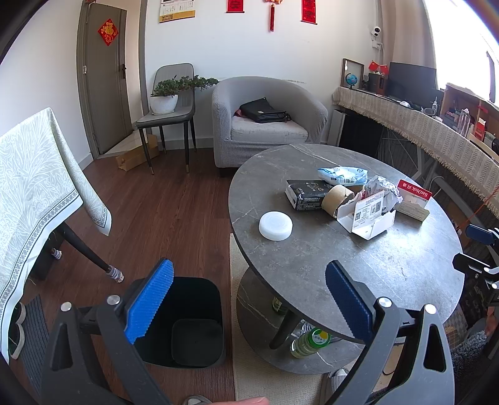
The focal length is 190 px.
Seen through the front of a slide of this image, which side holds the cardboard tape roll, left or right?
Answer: right
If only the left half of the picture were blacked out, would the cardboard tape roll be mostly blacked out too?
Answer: no
